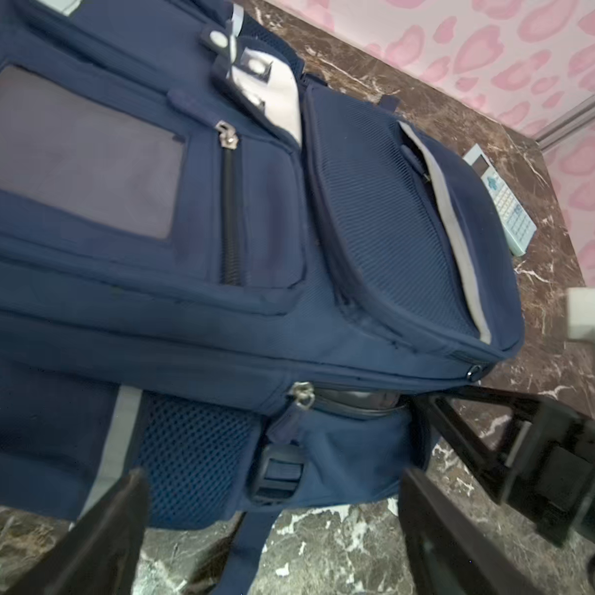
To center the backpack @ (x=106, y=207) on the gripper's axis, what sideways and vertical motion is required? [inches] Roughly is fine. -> 3 inches left / 2 inches up
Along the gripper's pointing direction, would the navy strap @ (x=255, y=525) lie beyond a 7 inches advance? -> No
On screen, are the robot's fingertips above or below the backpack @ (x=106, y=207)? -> Below
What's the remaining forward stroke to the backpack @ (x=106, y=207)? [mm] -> ~83 millimetres
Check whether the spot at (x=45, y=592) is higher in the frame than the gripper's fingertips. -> No
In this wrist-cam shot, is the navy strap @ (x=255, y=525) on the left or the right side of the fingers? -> Left
